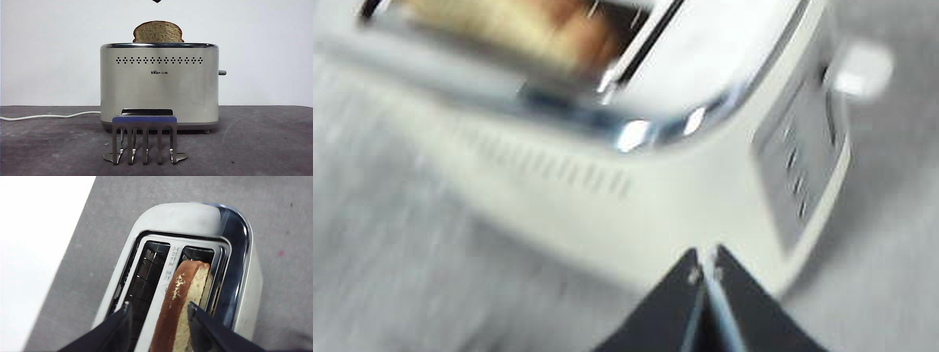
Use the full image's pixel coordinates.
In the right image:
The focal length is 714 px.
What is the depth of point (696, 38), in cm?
28.6
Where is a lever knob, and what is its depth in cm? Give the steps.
Location: (861, 66)
Edges: (837, 59), (888, 82)
Apparent size = √((888 - 837)² + (82 - 59)²) = 56 px
Actual size ≈ 2.6 cm
Depth = focal length × actual size / apparent size = 714 × 2.6 / 56 = 33.1 cm
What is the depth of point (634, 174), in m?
0.284
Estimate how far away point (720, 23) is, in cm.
28.8
